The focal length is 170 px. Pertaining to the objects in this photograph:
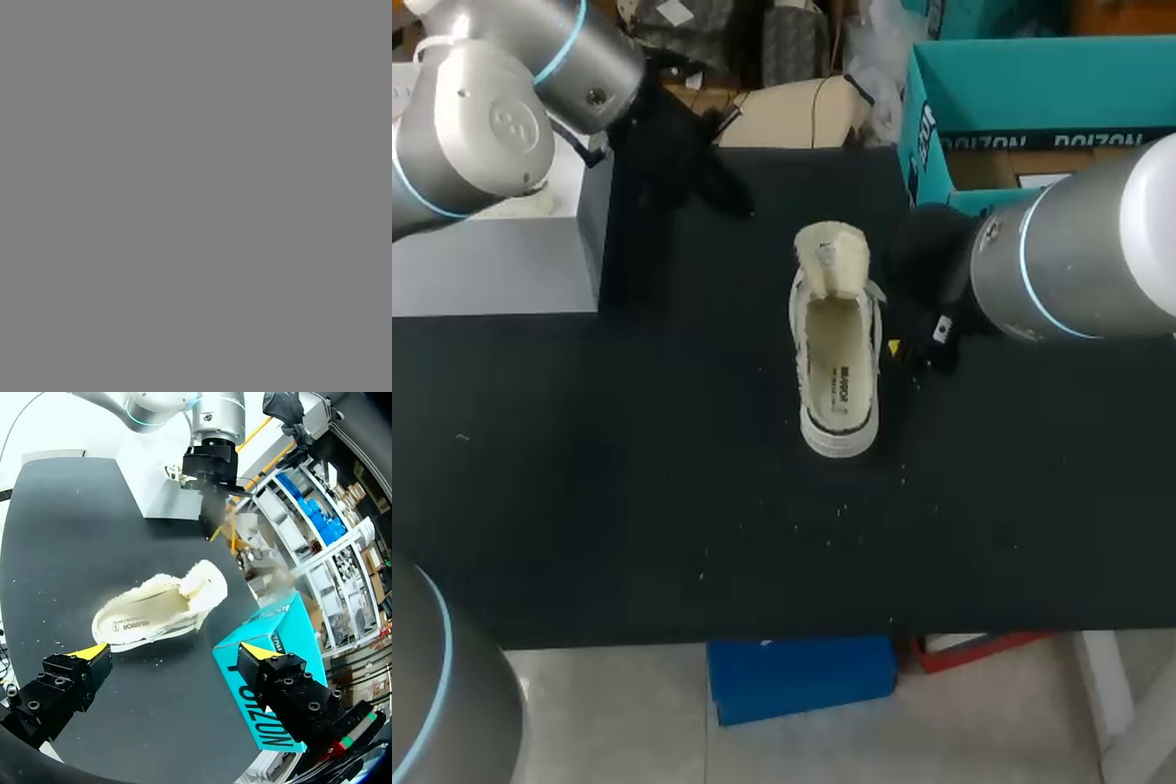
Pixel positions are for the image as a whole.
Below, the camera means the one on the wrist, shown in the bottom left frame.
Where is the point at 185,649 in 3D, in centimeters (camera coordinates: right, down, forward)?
(-2.1, 12.7, 34.7)

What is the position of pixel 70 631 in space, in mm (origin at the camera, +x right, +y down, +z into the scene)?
(-206, 74, 226)

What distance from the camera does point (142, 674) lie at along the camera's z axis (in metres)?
0.271

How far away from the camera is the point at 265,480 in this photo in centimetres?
186.0

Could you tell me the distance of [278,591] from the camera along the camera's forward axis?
178.2cm

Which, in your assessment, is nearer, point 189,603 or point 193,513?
point 189,603

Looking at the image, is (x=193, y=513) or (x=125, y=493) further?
(x=193, y=513)

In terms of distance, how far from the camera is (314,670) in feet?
1.476

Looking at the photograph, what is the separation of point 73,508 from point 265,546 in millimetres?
2162

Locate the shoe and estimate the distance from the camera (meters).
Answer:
(184, 600), 0.321 meters

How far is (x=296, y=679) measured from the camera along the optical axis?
0.208ft

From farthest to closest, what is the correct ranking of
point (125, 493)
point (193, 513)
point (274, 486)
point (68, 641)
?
point (274, 486)
point (193, 513)
point (125, 493)
point (68, 641)

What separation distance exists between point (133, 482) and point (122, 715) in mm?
597

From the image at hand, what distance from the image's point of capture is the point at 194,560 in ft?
1.602

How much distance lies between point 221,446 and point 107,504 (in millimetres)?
335

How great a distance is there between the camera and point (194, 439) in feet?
0.801

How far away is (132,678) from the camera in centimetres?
25.7

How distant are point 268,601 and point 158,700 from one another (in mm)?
1710
